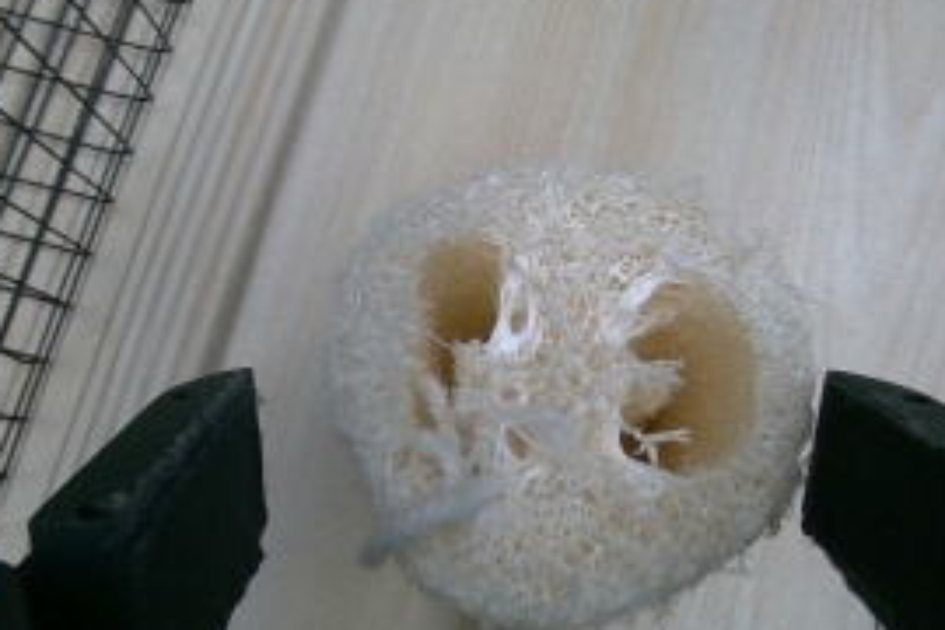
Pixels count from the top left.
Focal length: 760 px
**In the real world, how wide is the loofah sponge, in centimetres? No need to be exact. Tell me briefly.**
The loofah sponge: about 6 centimeters.

**please estimate depth for the loofah sponge
Answer in centimetres. No need to be exact. Tell me briefly.**
9 centimeters.

